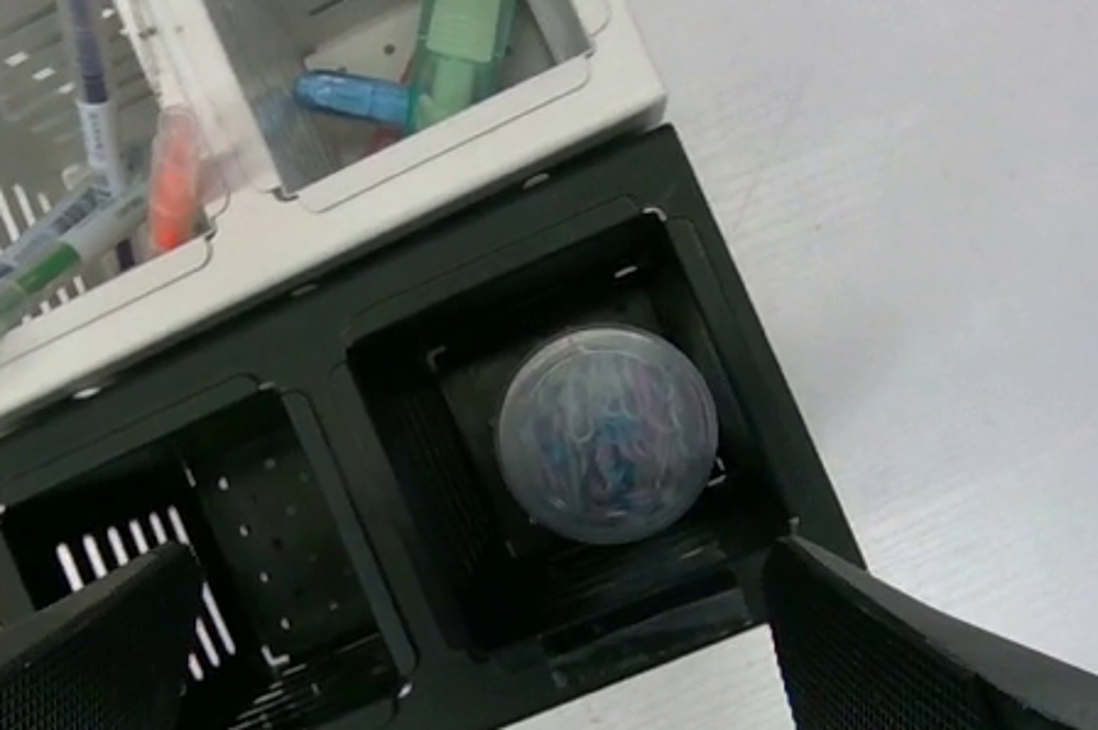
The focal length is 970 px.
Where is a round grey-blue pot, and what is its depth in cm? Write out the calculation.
Location: (606, 437)
Opposite edges: (605, 327), (605, 545)
Size in pixels = 545 - 327 = 218 px
True size ≈ 5.8 cm
Depth = focal length × true size / size in pixels = 970 × 5.8 / 218 = 25.8 cm
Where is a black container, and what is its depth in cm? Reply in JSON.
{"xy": [398, 557], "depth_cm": 21.6}
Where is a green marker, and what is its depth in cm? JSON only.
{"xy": [466, 30], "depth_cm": 27.0}
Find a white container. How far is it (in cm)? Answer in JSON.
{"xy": [226, 91], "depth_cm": 21.3}
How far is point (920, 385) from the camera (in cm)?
32.7
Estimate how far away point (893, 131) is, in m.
0.325
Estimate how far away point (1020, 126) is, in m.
0.320
